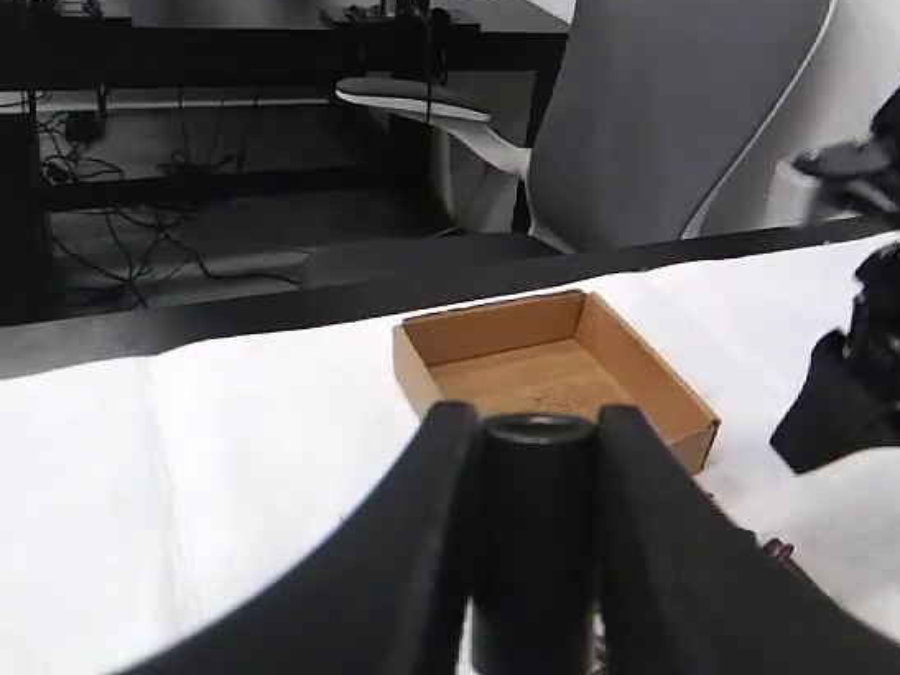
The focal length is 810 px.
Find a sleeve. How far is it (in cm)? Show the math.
Location: (530, 545)
Opposite edges: (484, 543), (594, 546)
Apparent size = sqrt((594 - 484)^2 + (546 - 543)^2) = 110 px
Physical size: about 1.4 cm
Depth = focal length * physical size / apparent size = 810 * 1.4 / 110 = 10.3 cm
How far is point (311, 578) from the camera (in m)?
0.072
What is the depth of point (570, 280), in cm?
68.8
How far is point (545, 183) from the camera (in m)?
1.319
